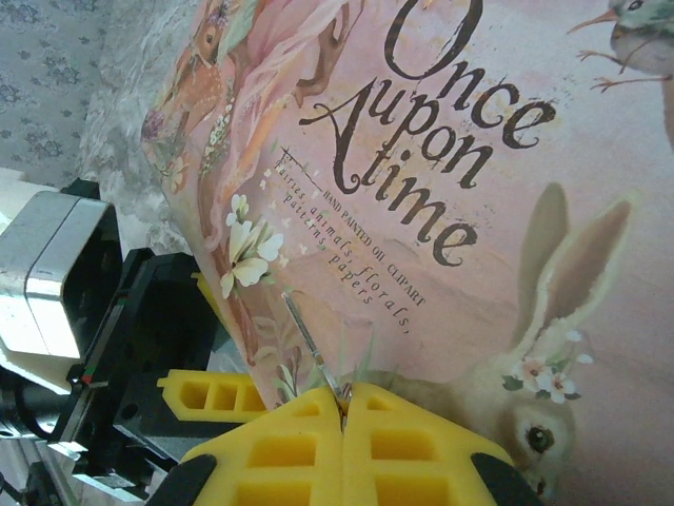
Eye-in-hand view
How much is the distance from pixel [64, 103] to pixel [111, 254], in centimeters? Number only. 62.9
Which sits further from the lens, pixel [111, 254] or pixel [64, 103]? pixel [64, 103]
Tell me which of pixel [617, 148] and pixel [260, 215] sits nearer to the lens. pixel [617, 148]
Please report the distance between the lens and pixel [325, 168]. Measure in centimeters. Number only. 12.1
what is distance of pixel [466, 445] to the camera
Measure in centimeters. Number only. 6.6
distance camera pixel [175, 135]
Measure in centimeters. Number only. 18.8
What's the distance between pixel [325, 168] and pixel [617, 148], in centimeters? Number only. 7.3
